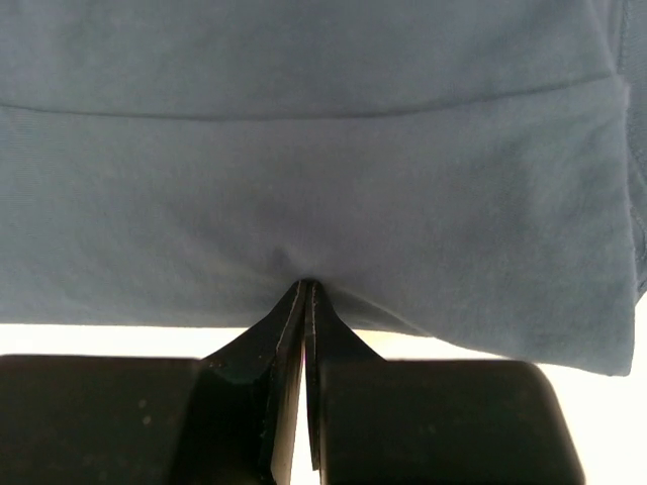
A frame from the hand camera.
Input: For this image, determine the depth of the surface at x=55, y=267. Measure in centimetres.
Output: ~15.3 centimetres.
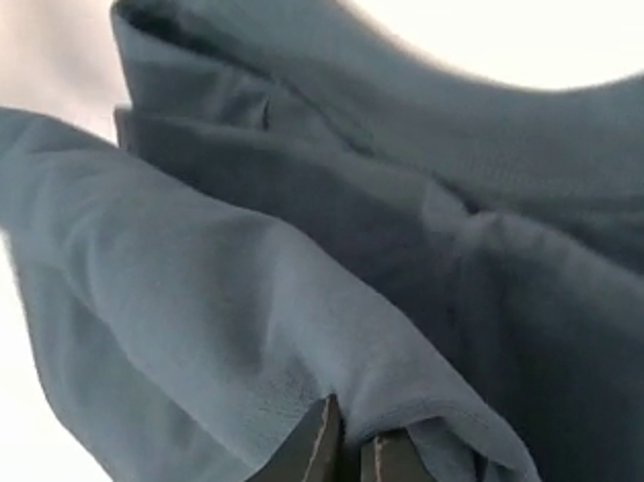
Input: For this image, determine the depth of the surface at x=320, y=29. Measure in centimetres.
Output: ~25.5 centimetres.
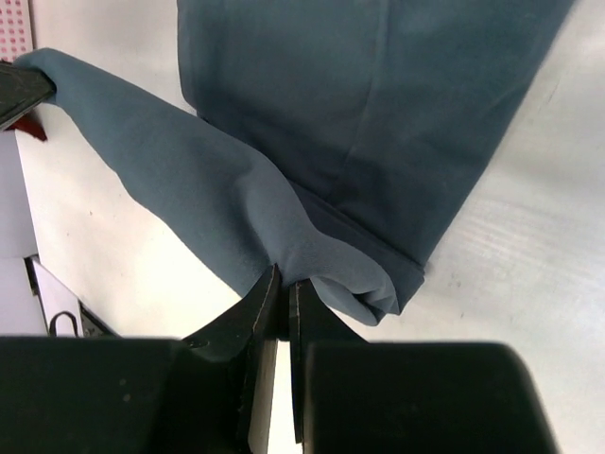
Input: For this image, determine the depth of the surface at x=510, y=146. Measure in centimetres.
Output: ~21.0 centimetres.
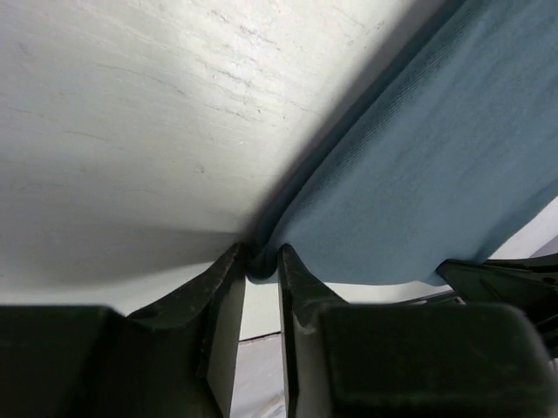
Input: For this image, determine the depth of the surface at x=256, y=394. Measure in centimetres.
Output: ~39.7 centimetres.
